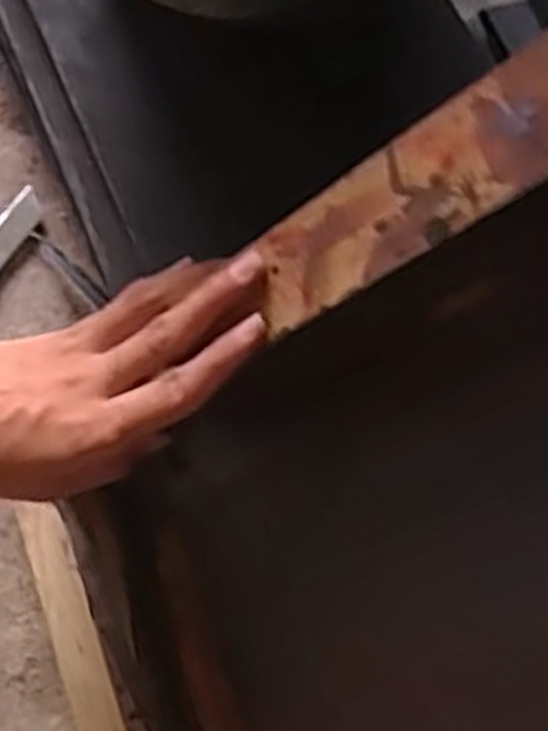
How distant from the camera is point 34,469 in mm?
388

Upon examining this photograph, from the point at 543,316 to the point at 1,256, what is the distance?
29.5 cm

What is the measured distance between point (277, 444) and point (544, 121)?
0.180m

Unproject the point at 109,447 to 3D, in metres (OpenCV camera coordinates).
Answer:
(-0.062, 0.029, 0.387)

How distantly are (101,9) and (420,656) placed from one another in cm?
33.1

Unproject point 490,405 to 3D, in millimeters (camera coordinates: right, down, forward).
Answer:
(71, 12, 352)

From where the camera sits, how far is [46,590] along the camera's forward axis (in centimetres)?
46.5

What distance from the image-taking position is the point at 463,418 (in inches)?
14.12

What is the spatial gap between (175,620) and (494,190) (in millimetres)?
255

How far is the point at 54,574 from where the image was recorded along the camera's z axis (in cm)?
45.9

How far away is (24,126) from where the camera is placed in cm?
54.4

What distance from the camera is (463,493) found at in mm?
368

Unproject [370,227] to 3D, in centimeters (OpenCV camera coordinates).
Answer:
(3.1, -4.5, 33.2)

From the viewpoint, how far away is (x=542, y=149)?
29.1cm

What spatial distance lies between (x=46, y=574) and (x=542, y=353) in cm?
24.4

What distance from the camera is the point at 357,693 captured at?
1.330 ft

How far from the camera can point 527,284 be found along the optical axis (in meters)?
0.335
